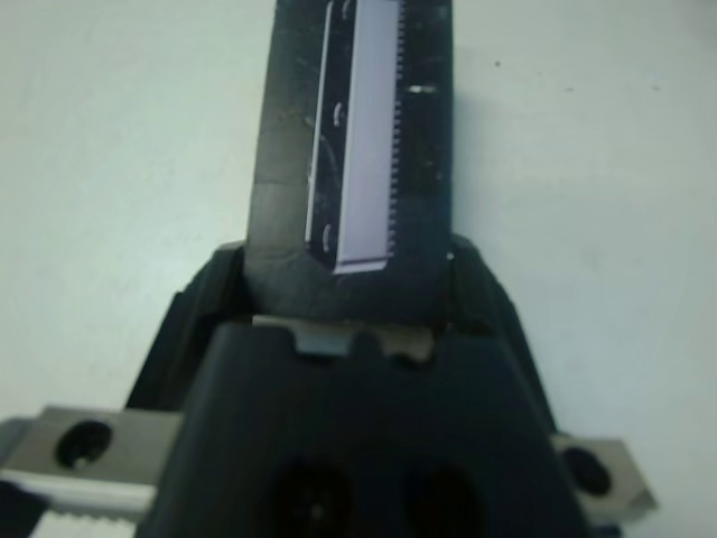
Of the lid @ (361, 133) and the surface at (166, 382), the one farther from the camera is the lid @ (361, 133).
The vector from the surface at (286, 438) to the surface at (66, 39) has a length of 260mm.
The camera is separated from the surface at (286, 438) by 43mm.
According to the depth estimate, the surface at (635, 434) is 89mm from the camera.
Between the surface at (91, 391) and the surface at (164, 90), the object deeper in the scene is the surface at (164, 90).
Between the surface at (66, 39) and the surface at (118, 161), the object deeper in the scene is the surface at (66, 39).
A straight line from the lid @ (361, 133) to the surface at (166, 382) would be 81mm long.
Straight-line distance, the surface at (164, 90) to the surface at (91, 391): 137mm.
